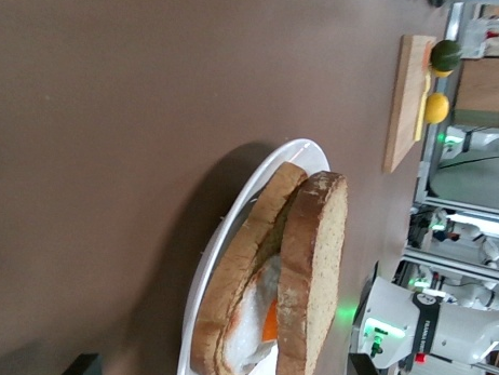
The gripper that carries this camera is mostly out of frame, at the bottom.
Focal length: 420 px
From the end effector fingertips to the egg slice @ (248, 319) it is 8 centimeters.
